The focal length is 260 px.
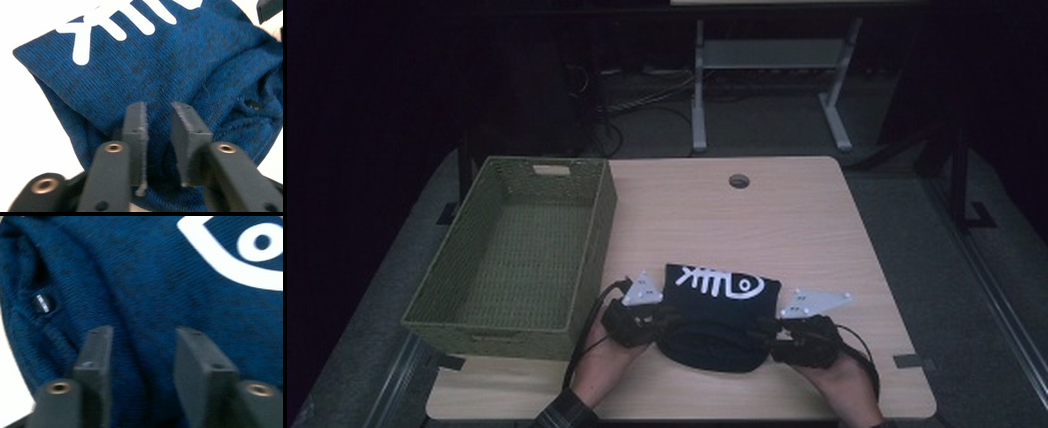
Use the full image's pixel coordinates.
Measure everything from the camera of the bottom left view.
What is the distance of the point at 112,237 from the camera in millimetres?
147

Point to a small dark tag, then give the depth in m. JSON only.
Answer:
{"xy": [40, 301], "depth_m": 0.120}

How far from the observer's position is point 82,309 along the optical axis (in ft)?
0.364

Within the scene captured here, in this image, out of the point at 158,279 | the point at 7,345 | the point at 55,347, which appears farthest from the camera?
the point at 7,345

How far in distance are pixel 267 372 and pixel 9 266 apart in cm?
13.3

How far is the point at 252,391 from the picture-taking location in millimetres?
66

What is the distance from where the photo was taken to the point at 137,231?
0.147 meters

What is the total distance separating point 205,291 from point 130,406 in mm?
63

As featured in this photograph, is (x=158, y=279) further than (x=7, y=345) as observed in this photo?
No

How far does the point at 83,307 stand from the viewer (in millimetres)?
112

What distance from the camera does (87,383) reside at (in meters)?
0.069

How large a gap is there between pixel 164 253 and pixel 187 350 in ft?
0.232

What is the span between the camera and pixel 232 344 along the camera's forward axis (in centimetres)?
11.2

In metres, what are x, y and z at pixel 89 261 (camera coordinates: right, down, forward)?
(-0.028, -0.033, 0.138)

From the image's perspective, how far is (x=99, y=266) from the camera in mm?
140

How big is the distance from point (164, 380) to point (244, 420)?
5.0 cm

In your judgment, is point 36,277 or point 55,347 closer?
point 55,347

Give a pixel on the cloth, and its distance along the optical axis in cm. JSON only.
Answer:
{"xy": [164, 304], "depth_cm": 12.2}

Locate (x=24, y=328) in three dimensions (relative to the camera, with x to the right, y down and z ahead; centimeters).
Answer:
(-5.5, 0.3, 11.5)
